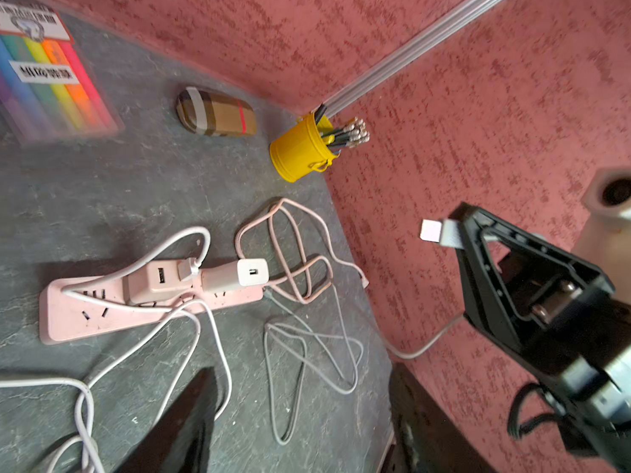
> Sideways move to line up with the white plug at (242, 274), please. Measure in mm. A rough figure will do.
62 millimeters to the left
> Sideways move to line up with the pink power strip, please. Measure in mm. A rough figure will do.
177 millimeters to the left
> After a 54 millimeters push forward along its pointing axis, is the end effector still shy of the pink power strip? True or false?
True
